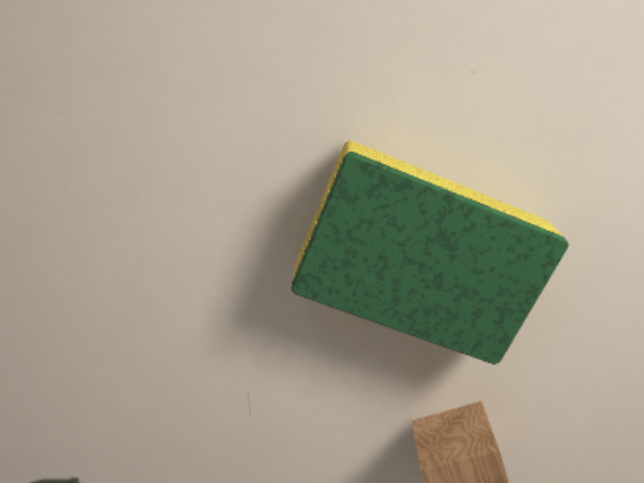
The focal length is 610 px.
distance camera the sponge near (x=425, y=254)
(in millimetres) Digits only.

262

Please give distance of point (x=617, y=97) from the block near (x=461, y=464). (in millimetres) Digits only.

185

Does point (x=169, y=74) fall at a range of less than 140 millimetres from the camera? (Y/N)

N

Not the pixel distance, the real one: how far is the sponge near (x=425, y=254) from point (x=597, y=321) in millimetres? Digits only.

111

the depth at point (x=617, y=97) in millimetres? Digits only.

262

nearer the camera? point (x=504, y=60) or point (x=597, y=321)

point (x=504, y=60)

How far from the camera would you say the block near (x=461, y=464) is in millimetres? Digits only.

289

